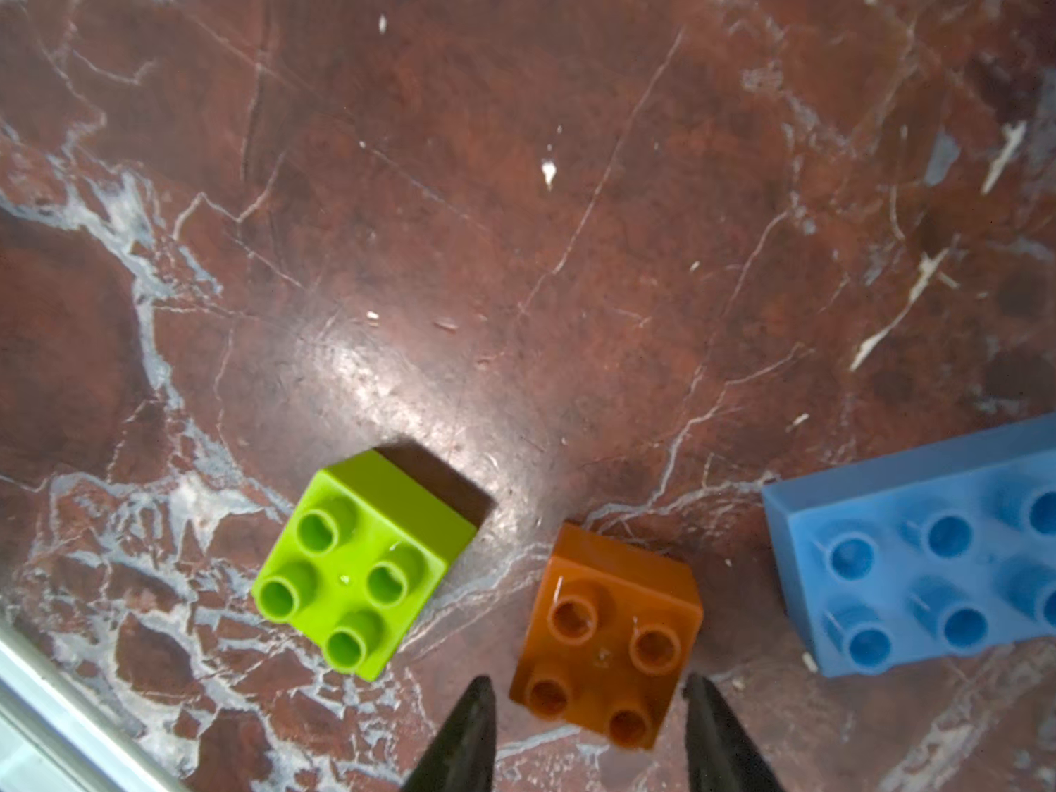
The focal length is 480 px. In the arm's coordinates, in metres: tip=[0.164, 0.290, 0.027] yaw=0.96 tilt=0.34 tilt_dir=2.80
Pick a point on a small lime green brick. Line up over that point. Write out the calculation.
Small lime green brick: pixel (358, 559)
Going straight down, the gripper lands at: (591, 697)
Offset right in the picture ≈ -0.047 m
Offset up in the picture ≈ 0.024 m
Picture right, in the arm's axes = (cos(yaw), sin(yaw)) = (cos(0.96), sin(0.96)) = (0.574, 0.819)
Picture up, in the arm's axes = (-sin(yaw), cos(yaw)) = (-0.819, 0.574)
Move = offset right * picture right + offset up * picture up = -0.047 * (0.574, 0.819) + 0.024 * (-0.819, 0.574) = (-0.047, -0.025) m
Goal = tip + move = (0.164, 0.290) + (-0.047, -0.025) = (0.117, 0.265) m
Distance to move = sqrt((-0.047)^2 + (-0.025)^2) = 0.053 m
Lined up already (within 0.02 m)? 0.053 >= 0.02, so no
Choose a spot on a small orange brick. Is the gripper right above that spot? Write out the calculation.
Small orange brick: pixel (607, 634)
Going straight down, the gripper lands at: (591, 697)
Offset right in the picture ≈ 0.003 m
Offset up in the picture ≈ 0.013 m
Picture right, in the arm's axes = (cos(yaw), sin(yaw)) = (cos(0.96), sin(0.96)) = (0.574, 0.819)
Picture up, in the arm's axes = (-sin(yaw), cos(yaw)) = (-0.819, 0.574)
Move = offset right * picture right + offset up * picture up = 0.003 * (0.574, 0.819) + 0.013 * (-0.819, 0.574) = (-0.009, 0.010) m
Goal = tip + move = (0.164, 0.290) + (-0.009, 0.010) = (0.155, 0.300) m
Distance to move = sqrt((-0.009)^2 + 0.010^2) = 0.013 m
Lined up (within 0.02 m)? 0.013 < 0.02, so yes
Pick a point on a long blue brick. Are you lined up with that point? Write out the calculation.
Long blue brick: pixel (980, 541)
Going straight down, the gripper lands at: (591, 697)
Offset right in the picture ≈ 0.069 m
Offset up in the picture ≈ 0.032 m
Picture right, in the arm's axes = (cos(yaw), sin(yaw)) = (cos(0.96), sin(0.96)) = (0.574, 0.819)
Picture up, in the arm's axes = (-sin(yaw), cos(yaw)) = (-0.819, 0.574)
Move = offset right * picture right + offset up * picture up = 0.069 * (0.574, 0.819) + 0.032 * (-0.819, 0.574) = (0.013, 0.075) m
Goal = tip + move = (0.164, 0.290) + (0.013, 0.075) = (0.177, 0.365) m
Distance to move = sqrt(0.013^2 + 0.075^2) = 0.076 m
Lined up (within 0.02 m)? 0.076 >= 0.02, so no
